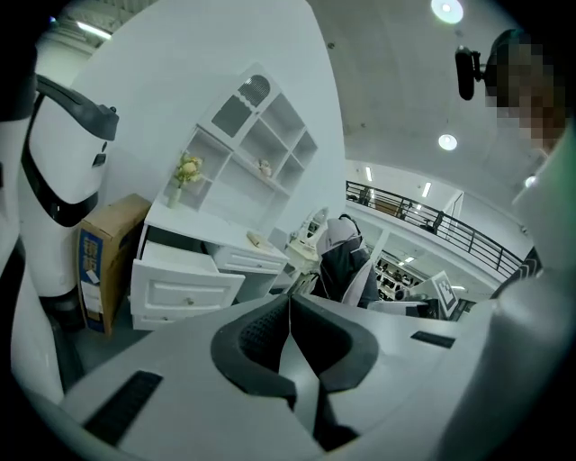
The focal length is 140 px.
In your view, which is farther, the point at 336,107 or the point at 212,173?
the point at 336,107

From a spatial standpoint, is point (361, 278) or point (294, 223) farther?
point (294, 223)

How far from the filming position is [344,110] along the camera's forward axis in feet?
13.161

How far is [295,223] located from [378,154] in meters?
5.014

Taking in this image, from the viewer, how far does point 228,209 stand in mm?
1293

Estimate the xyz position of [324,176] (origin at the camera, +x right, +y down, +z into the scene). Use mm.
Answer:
(568, -873, 2133)

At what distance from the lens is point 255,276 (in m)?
1.407

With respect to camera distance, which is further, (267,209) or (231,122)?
(267,209)

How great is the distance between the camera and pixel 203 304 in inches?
17.47

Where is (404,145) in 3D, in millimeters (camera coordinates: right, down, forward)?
(4268, -3145, 3688)

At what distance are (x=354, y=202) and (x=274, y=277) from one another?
4858 mm

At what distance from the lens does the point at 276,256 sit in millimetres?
1086

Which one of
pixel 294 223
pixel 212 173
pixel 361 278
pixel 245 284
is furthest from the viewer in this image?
pixel 294 223

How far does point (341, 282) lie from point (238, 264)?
2.502 feet

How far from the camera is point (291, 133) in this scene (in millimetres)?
1264

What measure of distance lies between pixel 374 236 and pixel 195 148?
5.452 meters

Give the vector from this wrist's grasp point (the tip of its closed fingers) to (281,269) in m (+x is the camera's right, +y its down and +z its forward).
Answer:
(-0.090, 0.317, 1.108)

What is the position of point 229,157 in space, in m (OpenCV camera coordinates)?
(-0.445, -0.528, 0.874)

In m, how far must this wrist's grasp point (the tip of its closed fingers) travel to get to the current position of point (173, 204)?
0.932

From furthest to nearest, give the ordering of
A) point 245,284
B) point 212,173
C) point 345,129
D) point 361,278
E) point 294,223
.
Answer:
point 345,129 > point 294,223 > point 245,284 > point 212,173 > point 361,278

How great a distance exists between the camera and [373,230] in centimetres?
460.2

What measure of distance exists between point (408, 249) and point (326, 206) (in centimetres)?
458.5

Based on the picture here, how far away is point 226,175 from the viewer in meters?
1.147

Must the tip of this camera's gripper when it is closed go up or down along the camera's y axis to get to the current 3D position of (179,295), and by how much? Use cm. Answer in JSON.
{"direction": "down", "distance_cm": 17.4}

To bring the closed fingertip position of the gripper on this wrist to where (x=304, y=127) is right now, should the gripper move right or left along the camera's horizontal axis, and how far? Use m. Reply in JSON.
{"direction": "right", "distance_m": 0.139}

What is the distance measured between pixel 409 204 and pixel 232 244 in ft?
19.803

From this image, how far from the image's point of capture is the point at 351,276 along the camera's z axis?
0.701 ft
